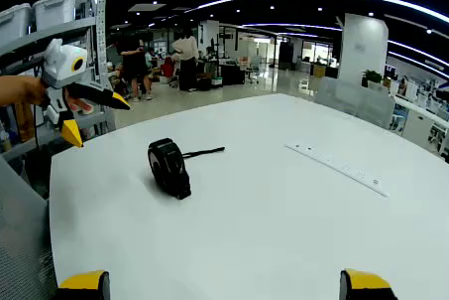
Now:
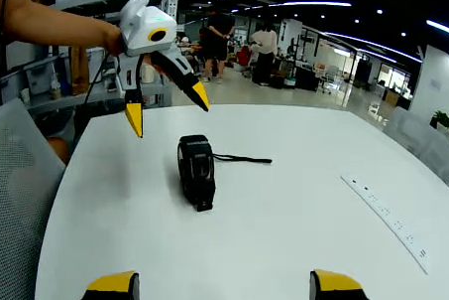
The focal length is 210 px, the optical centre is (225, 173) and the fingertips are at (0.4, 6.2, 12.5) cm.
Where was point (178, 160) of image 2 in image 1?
[151, 164]
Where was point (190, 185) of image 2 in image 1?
[169, 179]
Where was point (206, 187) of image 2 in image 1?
[182, 177]
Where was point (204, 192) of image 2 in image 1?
[182, 182]
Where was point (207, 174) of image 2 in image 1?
[180, 167]
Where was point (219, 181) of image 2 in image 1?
[189, 172]
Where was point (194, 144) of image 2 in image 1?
[163, 146]
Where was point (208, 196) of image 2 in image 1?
[185, 184]
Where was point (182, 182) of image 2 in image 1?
[159, 181]
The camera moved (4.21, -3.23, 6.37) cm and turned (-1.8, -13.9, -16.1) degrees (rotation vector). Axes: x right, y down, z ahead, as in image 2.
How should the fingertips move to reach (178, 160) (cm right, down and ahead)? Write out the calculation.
In image 1: (151, 164)
Lens distortion: too large to triangulate
Depth ≈ 33.8 cm
Right of the camera = (x - centre x) × depth / focal length = (178 - 225) × 33.8 / 210 = -7.6 cm
Down from the camera = (y - centre y) × depth / focal length = (160 - 173) × 33.8 / 210 = -2.1 cm
From the fingertips = (right, down, depth) - fingertips = (-7.6, -2.1, 33.8) - (0.4, 6.2, 12.5) = (-8.0, -8.3, 21.3) cm
If I closed now, would that point be between the fingertips? no
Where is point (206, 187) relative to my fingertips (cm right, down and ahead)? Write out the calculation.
In image 1: (182, 177)
Lens distortion: small
Without the rotation = (182, 177) rotated by (1.8, 13.9, 16.1) degrees = (234, 166)
Disparity in x = 234 - 206 = 28 px
Pixels from centre = 234 - 225 = 9 px
Depth = (focal length × move right - pixels from centre × move ahead) / disparity = (210 × 4.21 - 9 × 6.37) / 28 = (884.1 - 57.33) / 28 = 826.77 / 28 = 29.5 cm
Right of the camera = (x - centre x) × depth / focal length = (206 - 225) × 29.5 / 210 = -2.7 cm
Down from the camera = (y - centre y) × depth / focal length = (187 - 173) × 29.5 / 210 = 2.0 cm
From the fingertips = (right, down, depth) - fingertips = (-2.7, 2.0, 29.5) - (0.4, 6.2, 12.5) = (-3.1, -4.2, 17.0) cm
If I closed now, would that point be between the fingertips? no
